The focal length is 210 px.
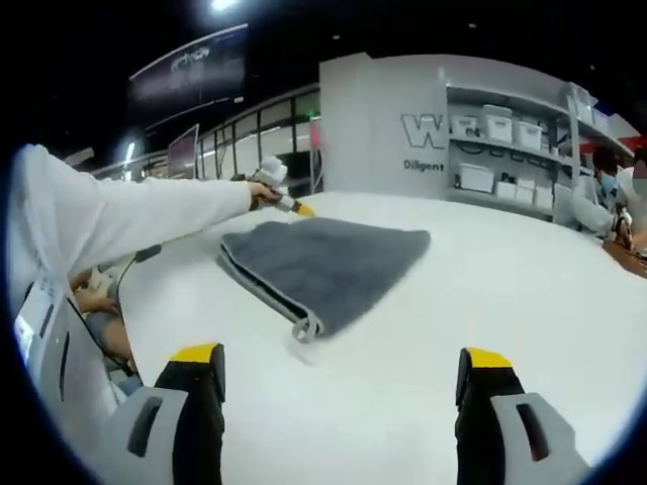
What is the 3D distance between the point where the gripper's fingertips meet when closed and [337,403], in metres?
0.074

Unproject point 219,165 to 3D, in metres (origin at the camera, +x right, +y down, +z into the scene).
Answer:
(-3.049, -2.281, 4.738)

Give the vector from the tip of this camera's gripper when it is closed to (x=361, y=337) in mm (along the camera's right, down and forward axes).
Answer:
(17, 39, 90)

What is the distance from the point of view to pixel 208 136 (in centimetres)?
456.4

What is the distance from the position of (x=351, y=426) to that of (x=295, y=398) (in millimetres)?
54

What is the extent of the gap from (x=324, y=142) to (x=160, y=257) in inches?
108.12

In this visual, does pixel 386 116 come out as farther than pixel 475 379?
Yes

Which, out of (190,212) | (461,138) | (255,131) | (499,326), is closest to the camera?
(499,326)

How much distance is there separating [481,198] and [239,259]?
2259 millimetres

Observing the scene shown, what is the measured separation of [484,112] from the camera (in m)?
1.313

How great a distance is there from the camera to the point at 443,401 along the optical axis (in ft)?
0.431

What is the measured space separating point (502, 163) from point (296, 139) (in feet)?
11.173

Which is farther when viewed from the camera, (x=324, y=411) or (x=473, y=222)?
(x=473, y=222)

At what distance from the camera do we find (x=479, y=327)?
0.673ft

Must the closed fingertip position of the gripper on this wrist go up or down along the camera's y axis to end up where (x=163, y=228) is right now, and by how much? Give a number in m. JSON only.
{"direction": "up", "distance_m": 0.095}

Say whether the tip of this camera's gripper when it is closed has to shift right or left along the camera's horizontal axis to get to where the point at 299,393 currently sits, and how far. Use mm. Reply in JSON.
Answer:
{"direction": "left", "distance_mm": 42}

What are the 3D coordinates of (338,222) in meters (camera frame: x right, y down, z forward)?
(0.008, -0.075, 0.562)

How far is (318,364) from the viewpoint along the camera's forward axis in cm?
18.7

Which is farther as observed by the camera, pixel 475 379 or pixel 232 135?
pixel 232 135

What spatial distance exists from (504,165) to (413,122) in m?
1.264

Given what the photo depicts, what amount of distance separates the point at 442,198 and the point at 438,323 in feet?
8.573

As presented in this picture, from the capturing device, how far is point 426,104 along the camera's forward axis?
2.034 meters

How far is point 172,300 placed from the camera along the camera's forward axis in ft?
0.901

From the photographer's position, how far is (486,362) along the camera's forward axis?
0.073 meters

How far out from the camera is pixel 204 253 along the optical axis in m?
0.459

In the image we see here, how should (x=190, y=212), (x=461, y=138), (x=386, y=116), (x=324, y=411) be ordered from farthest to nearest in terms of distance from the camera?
(x=386, y=116)
(x=461, y=138)
(x=190, y=212)
(x=324, y=411)

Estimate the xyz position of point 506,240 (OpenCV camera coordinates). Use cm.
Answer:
(47.9, -2.9, 45.6)
